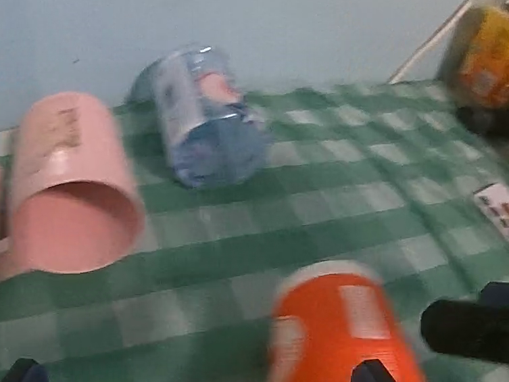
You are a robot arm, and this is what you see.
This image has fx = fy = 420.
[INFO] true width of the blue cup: 62 millimeters.
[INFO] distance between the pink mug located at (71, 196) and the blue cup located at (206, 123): 101 millimeters.
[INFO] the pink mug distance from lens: 268 millimeters.
